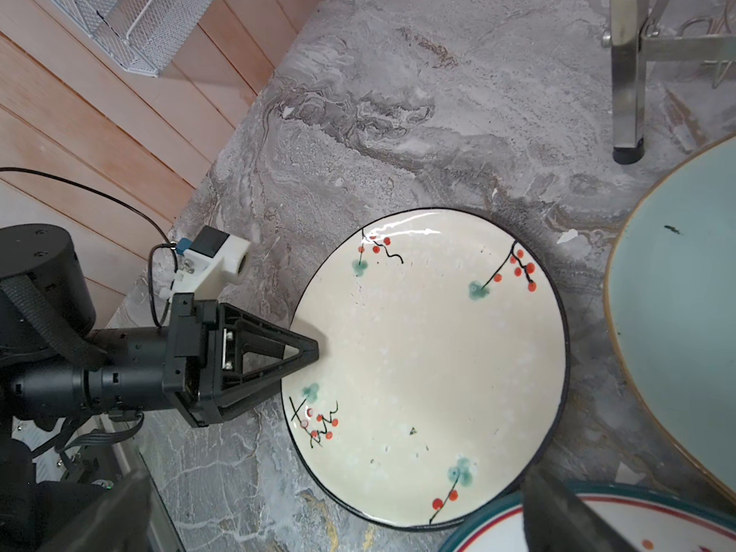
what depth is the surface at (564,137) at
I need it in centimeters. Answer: 29.1 centimeters
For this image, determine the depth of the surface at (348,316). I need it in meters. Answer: 0.309 meters
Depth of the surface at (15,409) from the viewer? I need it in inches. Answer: 8.7 inches
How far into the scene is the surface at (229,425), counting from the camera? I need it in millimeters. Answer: 331 millimeters
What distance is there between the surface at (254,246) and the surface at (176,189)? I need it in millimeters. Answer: 284 millimeters
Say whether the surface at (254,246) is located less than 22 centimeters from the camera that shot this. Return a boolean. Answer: false
